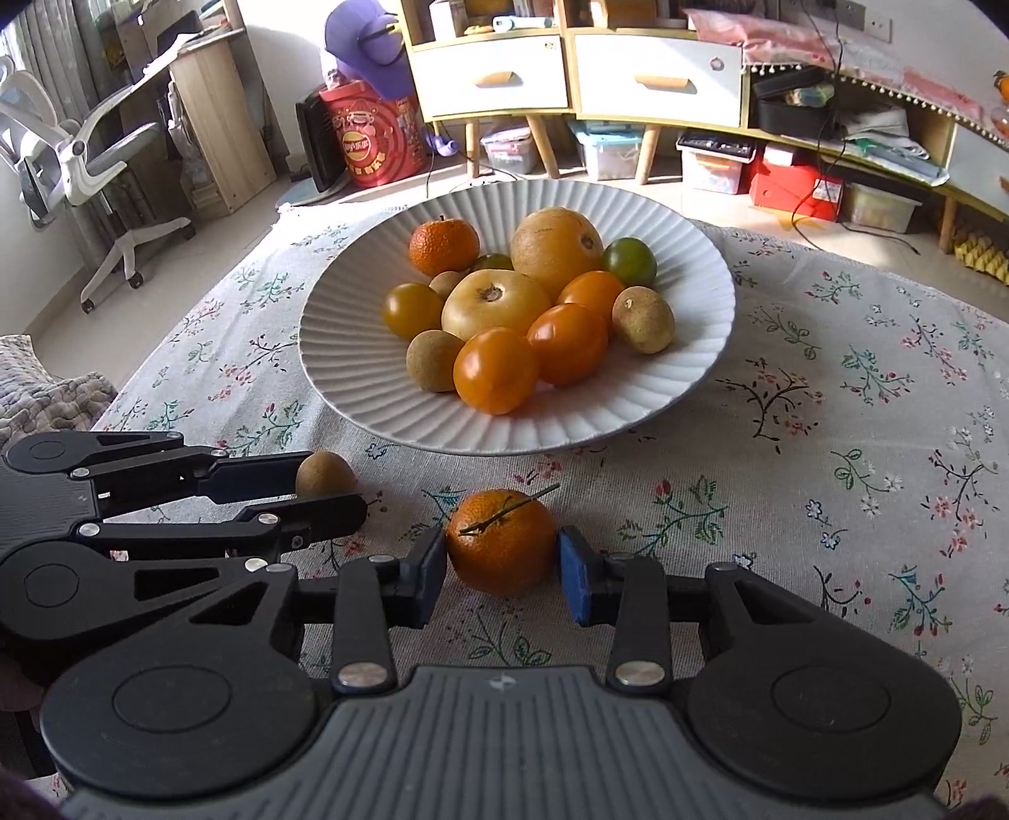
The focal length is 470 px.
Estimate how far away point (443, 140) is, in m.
1.066
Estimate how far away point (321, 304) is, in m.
0.220
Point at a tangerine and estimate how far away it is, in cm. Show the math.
Location: (501, 542)
Opposite edges: (501, 489), (501, 595)
Apparent size = 595 - 489 = 106 px
True size ≈ 3.1 cm
Distance from the camera = focal length · true size / apparent size = 470 · 3.1 / 106 = 13.7 cm
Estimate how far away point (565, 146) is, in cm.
104.3
